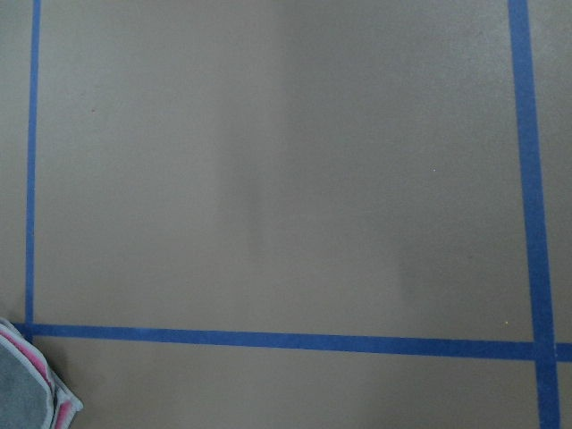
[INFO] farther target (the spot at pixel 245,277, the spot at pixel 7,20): The spot at pixel 7,20.
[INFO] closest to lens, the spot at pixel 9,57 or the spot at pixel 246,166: The spot at pixel 246,166.
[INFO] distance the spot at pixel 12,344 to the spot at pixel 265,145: 27.8 centimeters.
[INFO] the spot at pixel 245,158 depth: 30.1 centimeters.
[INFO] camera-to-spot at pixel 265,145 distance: 29.5 centimeters.
